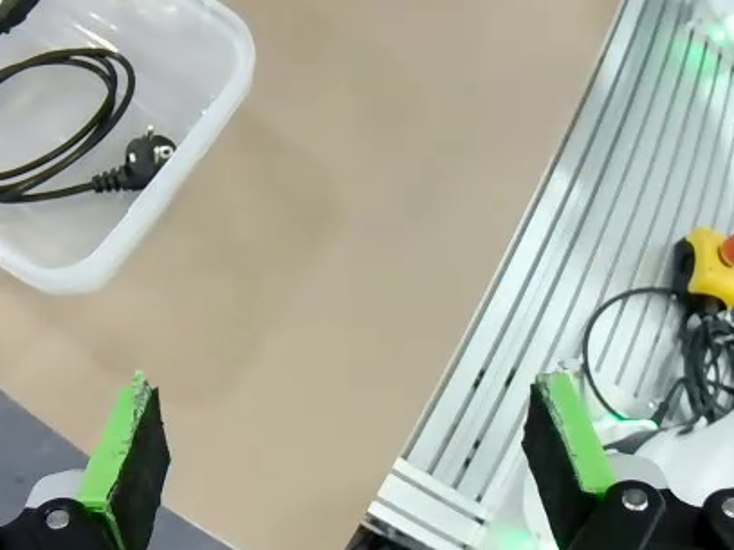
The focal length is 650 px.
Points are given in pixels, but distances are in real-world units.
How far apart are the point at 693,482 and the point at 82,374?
43.9 centimetres

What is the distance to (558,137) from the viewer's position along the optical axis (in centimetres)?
57.2

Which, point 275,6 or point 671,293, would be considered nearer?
point 275,6

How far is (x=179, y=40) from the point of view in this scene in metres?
0.426

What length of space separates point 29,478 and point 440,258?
3.514 feet

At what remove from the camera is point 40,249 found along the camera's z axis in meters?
0.428

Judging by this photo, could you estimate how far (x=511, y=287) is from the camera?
0.688 meters

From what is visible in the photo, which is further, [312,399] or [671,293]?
[671,293]

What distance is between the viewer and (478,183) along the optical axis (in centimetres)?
53.7

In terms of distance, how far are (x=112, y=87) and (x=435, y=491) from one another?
46.4cm

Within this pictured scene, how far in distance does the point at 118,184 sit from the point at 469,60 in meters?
0.330

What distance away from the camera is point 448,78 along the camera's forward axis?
0.555 meters

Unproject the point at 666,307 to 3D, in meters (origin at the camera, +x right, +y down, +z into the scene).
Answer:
(0.361, 0.044, 0.734)

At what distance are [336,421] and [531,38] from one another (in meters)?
0.403

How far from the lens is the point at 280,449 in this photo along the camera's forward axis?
17.44 inches

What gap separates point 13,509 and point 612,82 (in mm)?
1317

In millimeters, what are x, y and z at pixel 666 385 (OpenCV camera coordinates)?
(353, 134, 710)

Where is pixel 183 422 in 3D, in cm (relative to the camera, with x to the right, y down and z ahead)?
(-12.5, 10.3, 43.0)

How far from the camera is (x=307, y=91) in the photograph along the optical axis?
51.7 centimetres

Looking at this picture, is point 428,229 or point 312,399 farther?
point 428,229

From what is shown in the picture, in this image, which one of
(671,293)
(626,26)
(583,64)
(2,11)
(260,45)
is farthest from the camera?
(626,26)

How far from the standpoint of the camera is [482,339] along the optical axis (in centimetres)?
66.7

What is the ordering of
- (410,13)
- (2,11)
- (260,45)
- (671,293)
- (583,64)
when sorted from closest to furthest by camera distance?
(2,11), (260,45), (410,13), (583,64), (671,293)
